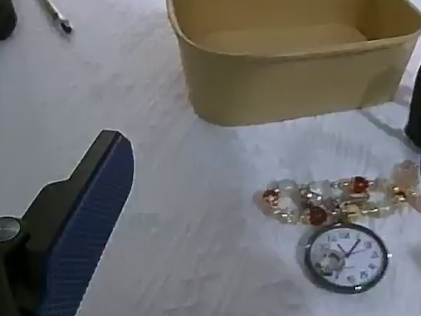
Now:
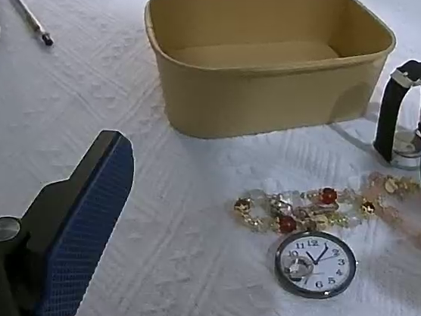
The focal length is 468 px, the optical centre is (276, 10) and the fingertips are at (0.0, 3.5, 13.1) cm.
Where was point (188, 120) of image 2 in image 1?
[213, 108]
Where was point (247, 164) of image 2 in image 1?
[275, 153]
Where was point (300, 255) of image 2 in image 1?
[331, 248]
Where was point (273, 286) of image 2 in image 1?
[303, 281]
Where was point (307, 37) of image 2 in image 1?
[334, 20]
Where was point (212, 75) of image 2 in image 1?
[237, 60]
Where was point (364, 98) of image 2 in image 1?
[394, 82]
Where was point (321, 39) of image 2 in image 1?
[348, 21]
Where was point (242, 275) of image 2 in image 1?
[271, 270]
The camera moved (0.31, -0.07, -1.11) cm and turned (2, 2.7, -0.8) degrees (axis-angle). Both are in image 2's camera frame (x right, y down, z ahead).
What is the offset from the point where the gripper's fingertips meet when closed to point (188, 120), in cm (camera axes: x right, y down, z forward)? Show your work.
Same point in image 1: (213, 108)
Lens distortion: small
Without the rotation = (213, 108) rotated by (-2, -2.7, 0.8) degrees = (188, 125)
Parallax in y = 125 − 120 = 5 px, too small to triangulate
Depth by eye ≈ 27.4 cm
Right of the camera ≈ -5.3 cm
Down from the camera ≈ 6.7 cm
From the fingertips = (right, down, depth) − fingertips = (-5.3, 6.7, 27.4) − (0.0, 3.5, 13.1) = (-5.3, 3.2, 14.3) cm
If I closed now, would that point be between the fingertips? no
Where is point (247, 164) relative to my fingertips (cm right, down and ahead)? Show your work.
Same point in image 1: (275, 153)
Lens distortion: small
Without the rotation = (275, 153) rotated by (-2, -2.7, 0.8) degrees = (251, 171)
Parallax in y = 171 − 164 = 7 px, too small to triangulate
Depth by eye ≈ 26.5 cm
Right of the camera ≈ -1.7 cm
Down from the camera ≈ 9.1 cm
From the fingertips = (right, down, depth) − fingertips = (-1.7, 9.1, 26.5) − (0.0, 3.5, 13.1) = (-1.7, 5.6, 13.4) cm
If I closed now, would that point be between the fingertips? no
